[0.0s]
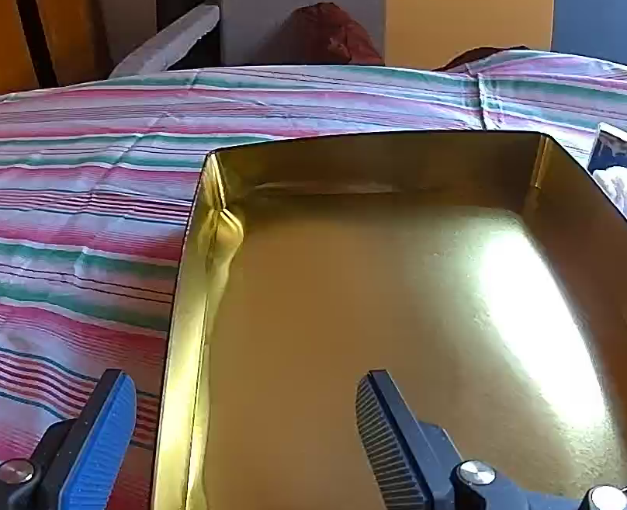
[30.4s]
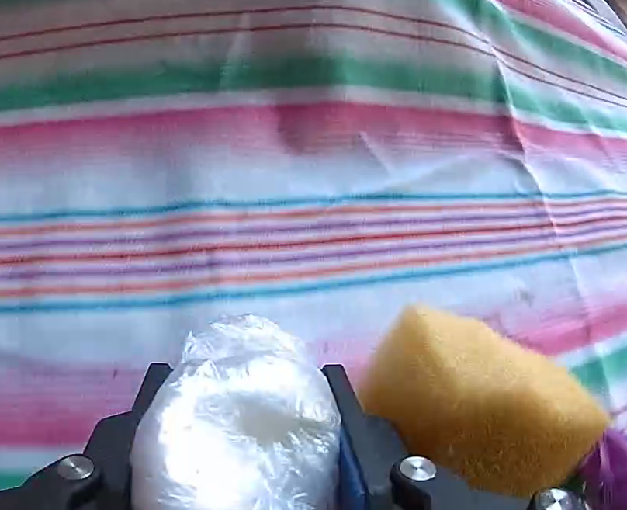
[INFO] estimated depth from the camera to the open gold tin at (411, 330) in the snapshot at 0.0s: 270 mm.
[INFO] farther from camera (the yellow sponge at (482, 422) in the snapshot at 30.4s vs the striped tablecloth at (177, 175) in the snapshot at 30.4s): The striped tablecloth.
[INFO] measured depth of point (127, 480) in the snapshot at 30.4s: 71 mm.
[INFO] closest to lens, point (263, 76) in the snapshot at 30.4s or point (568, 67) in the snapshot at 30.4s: Point (263, 76) in the snapshot at 30.4s.
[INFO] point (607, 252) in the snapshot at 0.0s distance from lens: 273 mm.
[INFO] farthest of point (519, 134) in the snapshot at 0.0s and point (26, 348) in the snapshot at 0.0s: Point (519, 134) in the snapshot at 0.0s.
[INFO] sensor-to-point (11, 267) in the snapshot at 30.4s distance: 118 mm.
